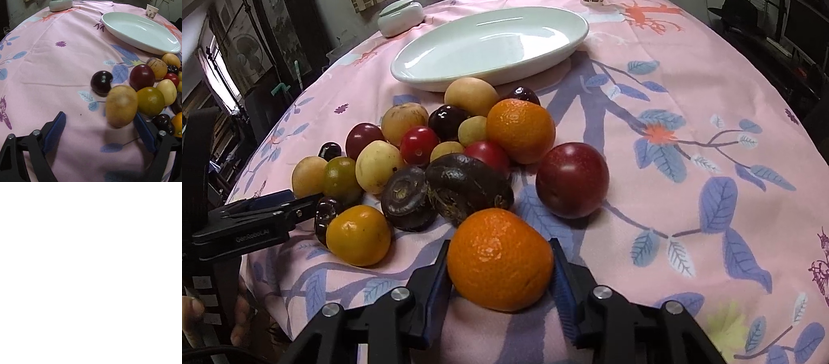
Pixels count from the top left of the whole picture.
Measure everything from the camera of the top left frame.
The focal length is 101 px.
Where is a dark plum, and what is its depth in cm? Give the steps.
Position in the image: (101, 82)
Opposite edges: (90, 80), (110, 84)
Span in the image = sqrt((110 - 90)^2 + (84 - 80)^2) = 20 px
Real span: about 2.7 cm
Distance from the camera = focal length * real span / span in the image = 101 * 2.7 / 20 = 13.6 cm
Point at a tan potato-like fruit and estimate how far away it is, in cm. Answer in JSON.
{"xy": [121, 106], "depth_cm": 8.9}
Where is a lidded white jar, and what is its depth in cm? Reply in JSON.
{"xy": [61, 3], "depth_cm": 36.2}
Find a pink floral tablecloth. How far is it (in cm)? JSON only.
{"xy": [50, 73], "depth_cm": 15.3}
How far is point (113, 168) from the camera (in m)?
0.080
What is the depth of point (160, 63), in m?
0.140
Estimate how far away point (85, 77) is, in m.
0.152
